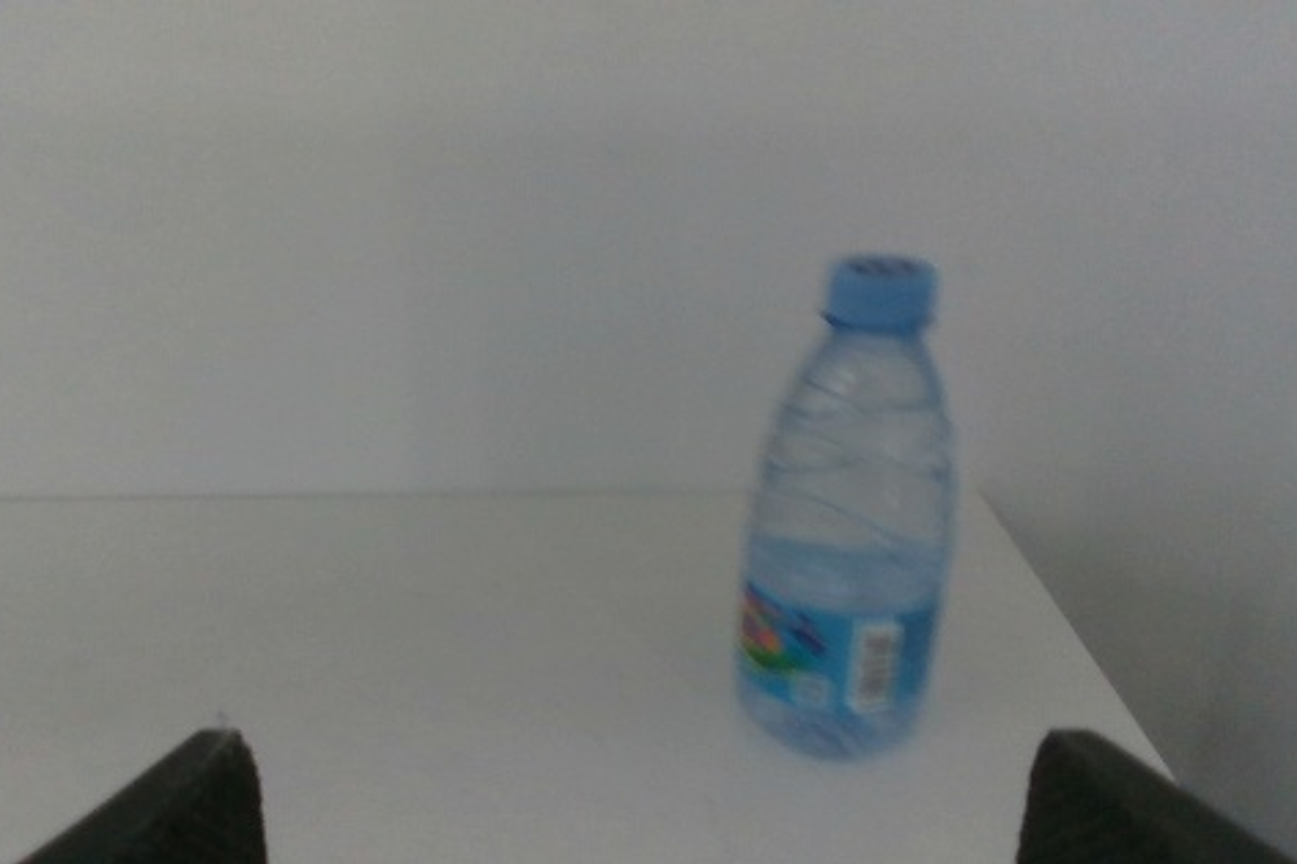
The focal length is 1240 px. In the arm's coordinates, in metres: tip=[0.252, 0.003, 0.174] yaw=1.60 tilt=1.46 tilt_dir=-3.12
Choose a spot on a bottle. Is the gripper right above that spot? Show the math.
Bottle: pixel (854, 503)
Going straight down, the gripper lands: below the picture
Offset right in the picture ≈ 0.078 m
Offset up in the picture ≈ 0.236 m
Picture right, in the arm's axes = (cos(yaw), sin(yaw)) = (cos(1.60), sin(1.60)) = (-0.029, 1.000)
Picture up, in the arm's axes = (-sin(yaw), cos(yaw)) = (-1.000, -0.029)
Move = offset right × picture right + offset up × picture up = 0.078 × (-0.029, 1.000) + 0.236 × (-1.000, -0.029) = (-0.238, 0.071) m
Goal = tip + move = (0.252, 0.003) + (-0.238, 0.071) = (0.014, 0.074) m
Distance to move = √((-0.238)² + 0.071²) = 0.248 m
Lined up (within 0.02 m)? 0.248 ≥ 0.02, so no
